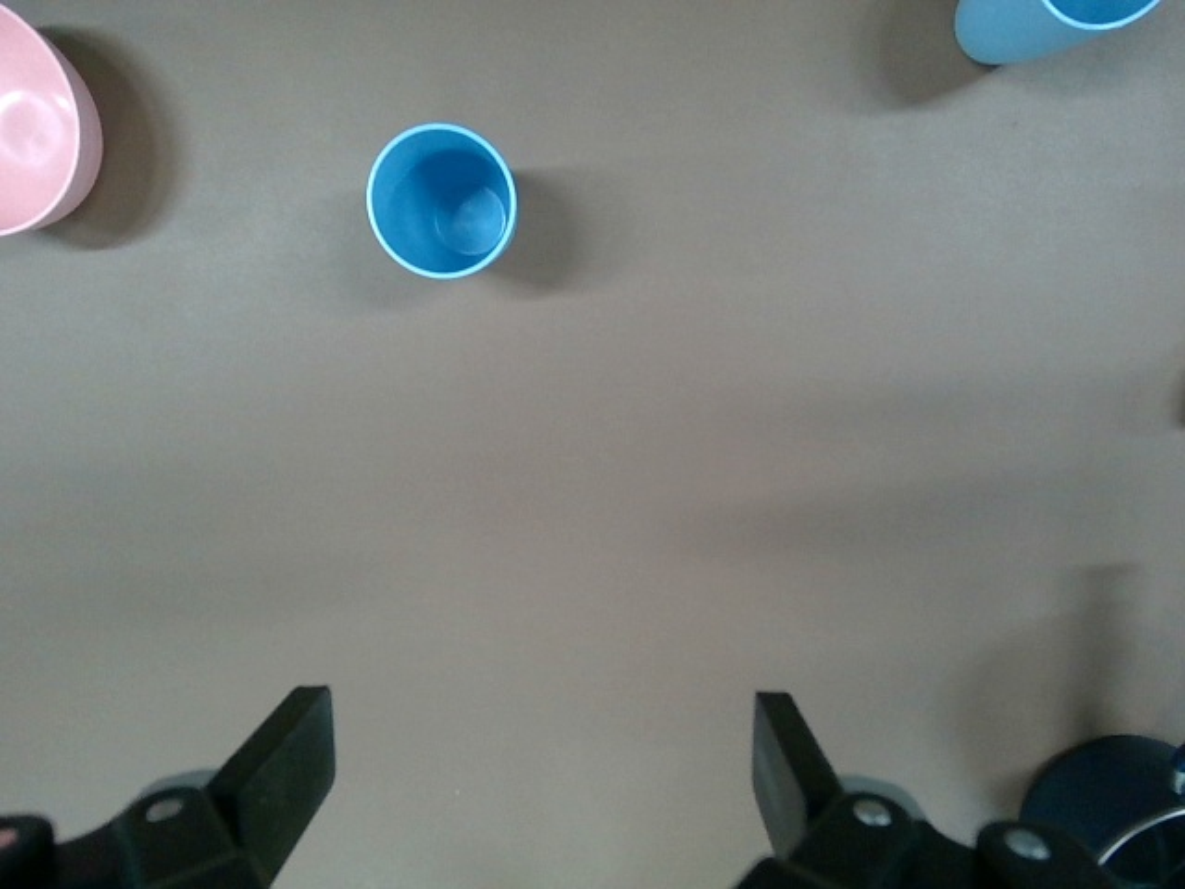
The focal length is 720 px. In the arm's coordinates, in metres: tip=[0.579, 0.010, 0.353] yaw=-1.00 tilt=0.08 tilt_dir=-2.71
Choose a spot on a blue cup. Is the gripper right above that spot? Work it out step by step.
Blue cup: at (441, 202)
Going straight down, the gripper lands at: (582, 433)
Error right in the image ≈ -0.088 m
Error up in the image ≈ 0.157 m
Image right, in the arm's axes = (cos(yaw), sin(yaw)) = (cos(-1.00), sin(-1.00)) = (0.540, -0.841)
Image up, in the arm's axes = (-sin(yaw), cos(yaw)) = (0.841, 0.540)
Move = error right × image right + error up × image up = -0.088 × (0.540, -0.841) + 0.157 × (0.841, 0.540) = (0.085, 0.159) m
Target = tip + move = (0.579, 0.010) + (0.085, 0.159) = (0.664, 0.169) m
Distance to move = √(0.085² + 0.159²) = 0.180 m
Lined up (within 0.02 m)? 0.180 ≥ 0.02, so no
